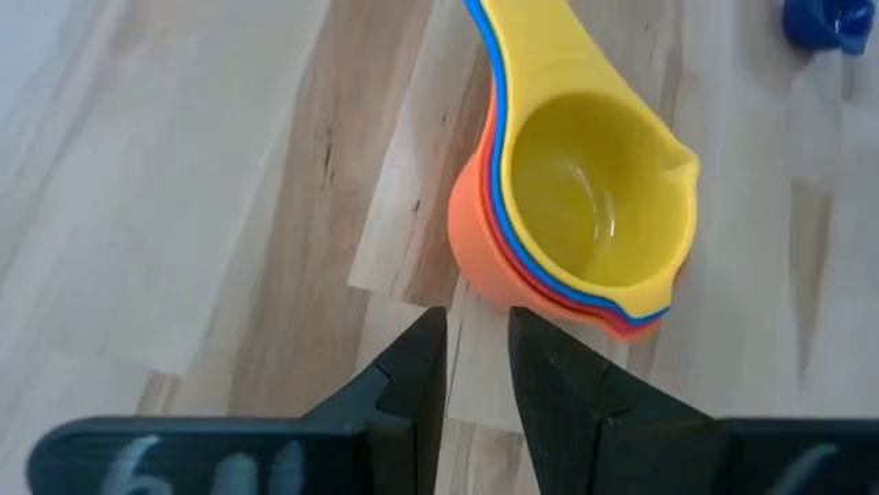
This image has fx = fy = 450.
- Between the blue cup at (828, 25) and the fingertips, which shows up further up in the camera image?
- The blue cup at (828, 25)
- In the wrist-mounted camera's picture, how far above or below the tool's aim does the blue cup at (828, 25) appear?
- 91 millimeters up
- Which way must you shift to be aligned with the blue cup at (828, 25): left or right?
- Right
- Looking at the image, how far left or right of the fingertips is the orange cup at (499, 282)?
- 9 millimeters right
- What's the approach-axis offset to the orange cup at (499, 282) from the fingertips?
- Around 43 millimeters
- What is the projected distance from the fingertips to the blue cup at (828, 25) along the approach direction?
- Around 189 millimeters
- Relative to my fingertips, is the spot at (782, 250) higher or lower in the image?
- Higher
